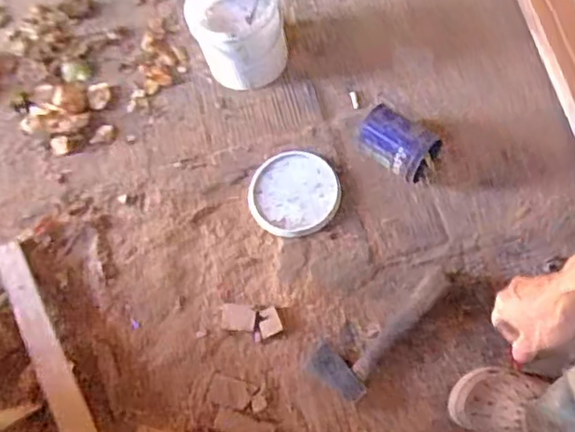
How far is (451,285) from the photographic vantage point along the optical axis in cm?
116.6

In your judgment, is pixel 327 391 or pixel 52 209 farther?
pixel 52 209

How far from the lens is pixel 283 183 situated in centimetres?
124.3

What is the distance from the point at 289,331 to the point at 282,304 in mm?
52

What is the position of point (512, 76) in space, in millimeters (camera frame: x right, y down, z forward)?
(475, -296, 1272)

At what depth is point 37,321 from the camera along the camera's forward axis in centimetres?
120.8

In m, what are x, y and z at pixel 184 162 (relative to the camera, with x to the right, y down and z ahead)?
(-0.213, -0.111, 1.290)

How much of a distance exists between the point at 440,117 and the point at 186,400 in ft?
2.381

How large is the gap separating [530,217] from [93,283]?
0.856 meters

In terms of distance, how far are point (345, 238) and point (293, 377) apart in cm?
27.9

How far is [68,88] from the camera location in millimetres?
1340

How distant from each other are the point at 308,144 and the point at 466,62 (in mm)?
386

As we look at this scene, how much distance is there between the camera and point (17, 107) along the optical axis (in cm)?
134.7

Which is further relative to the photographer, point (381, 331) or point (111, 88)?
point (111, 88)

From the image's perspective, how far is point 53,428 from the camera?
111.7 centimetres

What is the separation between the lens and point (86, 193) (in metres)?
1.287

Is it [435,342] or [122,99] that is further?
[122,99]

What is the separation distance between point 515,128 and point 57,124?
93.8cm

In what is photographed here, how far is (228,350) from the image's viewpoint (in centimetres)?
118.2

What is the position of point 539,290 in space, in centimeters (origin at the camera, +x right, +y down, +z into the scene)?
(24.6, 7.3, 59.4)

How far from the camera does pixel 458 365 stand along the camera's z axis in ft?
3.682
